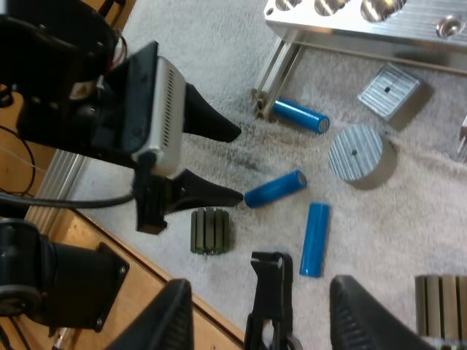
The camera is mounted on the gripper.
The real-world width of the ribbed silver metal fixture near x=362, y=156 is close to 5.6 centimeters.
Width-wise, the blue cylinder near x=289, y=184 comes in at 1.8 centimeters.
Relative to the camera, the ribbed silver metal fixture near x=362, y=156 sits at a depth of 36.9 centimeters.
